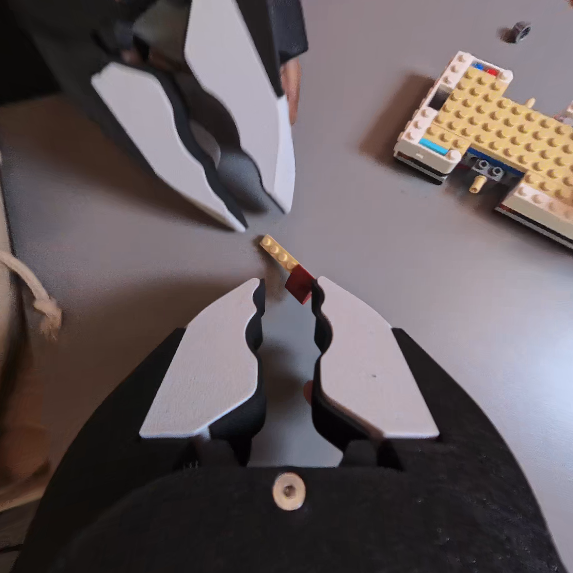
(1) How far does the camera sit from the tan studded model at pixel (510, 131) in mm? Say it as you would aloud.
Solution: One hundred fifty millimetres.
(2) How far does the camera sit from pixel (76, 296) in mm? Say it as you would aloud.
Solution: One hundred eighty-two millimetres.
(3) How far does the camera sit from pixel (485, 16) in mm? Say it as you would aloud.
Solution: One hundred eighty-seven millimetres.
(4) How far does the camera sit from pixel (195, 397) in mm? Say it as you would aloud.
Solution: Seventy millimetres.
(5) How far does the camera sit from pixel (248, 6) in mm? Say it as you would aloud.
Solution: One hundred five millimetres.
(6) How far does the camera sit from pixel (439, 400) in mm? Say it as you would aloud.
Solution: Sixty-eight millimetres.
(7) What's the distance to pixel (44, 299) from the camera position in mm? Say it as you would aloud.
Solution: One hundred seventy-four millimetres.
